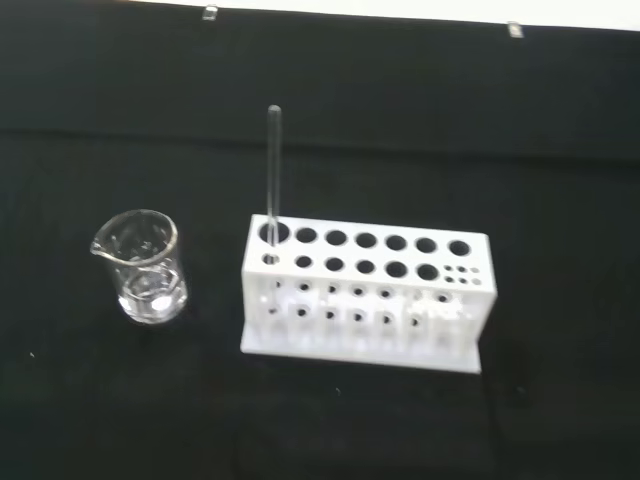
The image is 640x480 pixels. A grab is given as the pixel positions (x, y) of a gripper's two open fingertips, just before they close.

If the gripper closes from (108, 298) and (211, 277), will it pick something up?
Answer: No

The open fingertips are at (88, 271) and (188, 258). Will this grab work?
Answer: Yes

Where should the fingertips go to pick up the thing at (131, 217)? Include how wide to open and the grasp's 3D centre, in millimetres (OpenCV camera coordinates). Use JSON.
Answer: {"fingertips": [[88, 268], [187, 244]], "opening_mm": 90, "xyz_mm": [-172, 15, 574]}

